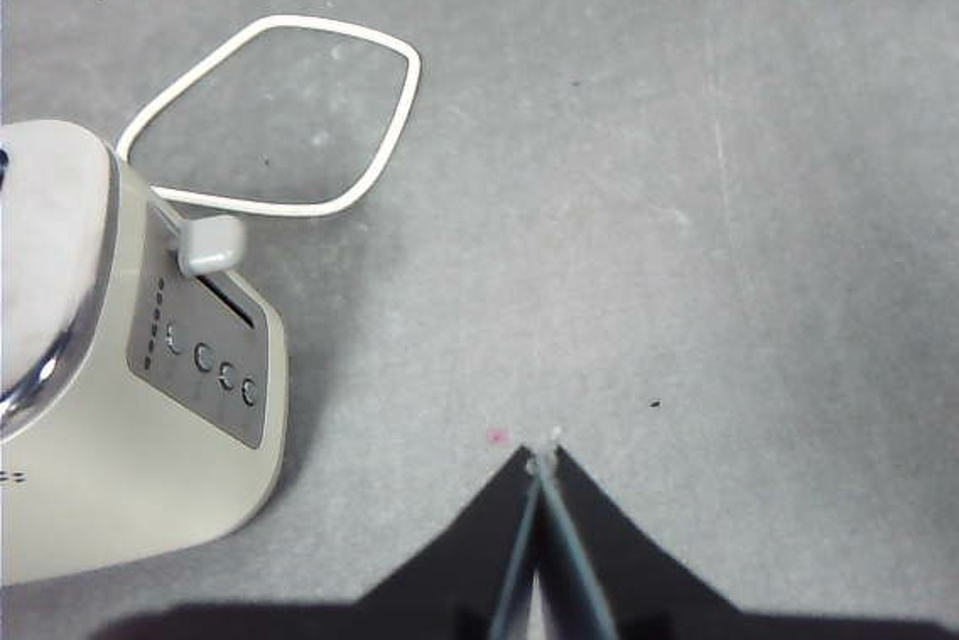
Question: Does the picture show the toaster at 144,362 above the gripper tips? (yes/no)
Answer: yes

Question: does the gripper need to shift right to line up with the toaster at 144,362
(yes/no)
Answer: no

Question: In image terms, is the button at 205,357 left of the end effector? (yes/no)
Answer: yes

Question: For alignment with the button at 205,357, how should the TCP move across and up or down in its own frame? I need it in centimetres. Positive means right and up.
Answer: (-15.7, -7.1)

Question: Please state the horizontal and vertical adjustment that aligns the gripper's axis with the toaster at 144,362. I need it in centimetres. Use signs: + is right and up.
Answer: (-16.2, -5.5)

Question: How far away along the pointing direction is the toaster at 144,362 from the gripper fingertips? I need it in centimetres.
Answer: 16.1

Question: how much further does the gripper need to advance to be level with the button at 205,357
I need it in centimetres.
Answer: 19.9

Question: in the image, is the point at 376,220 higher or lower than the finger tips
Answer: higher

